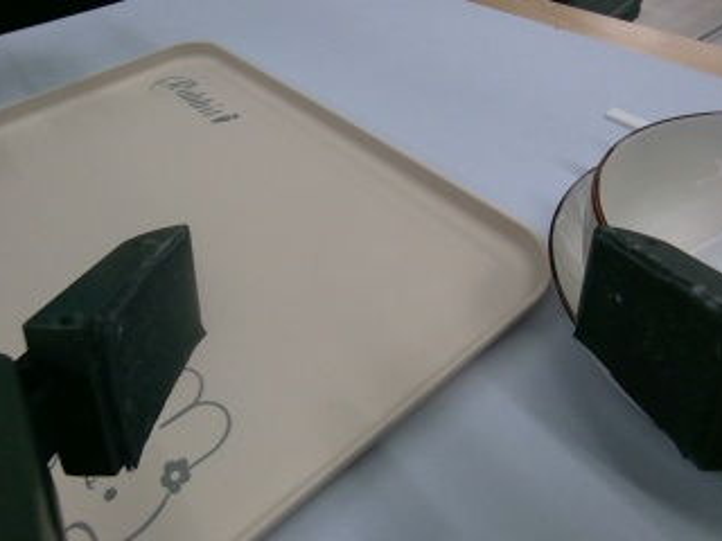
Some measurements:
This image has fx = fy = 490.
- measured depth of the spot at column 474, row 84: 35 centimetres.
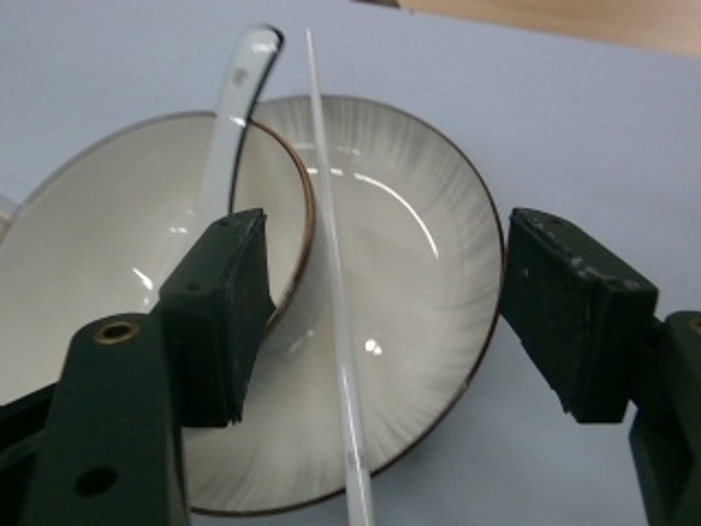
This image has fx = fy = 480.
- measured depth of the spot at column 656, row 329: 8 centimetres.
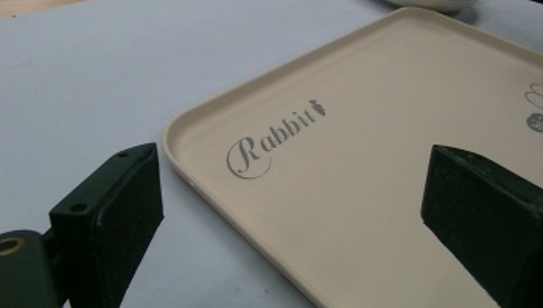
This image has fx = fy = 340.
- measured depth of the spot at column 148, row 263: 17 centimetres.
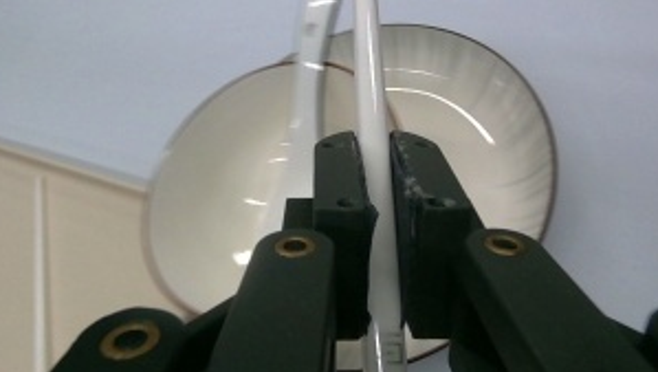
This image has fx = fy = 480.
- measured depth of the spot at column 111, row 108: 37 centimetres.
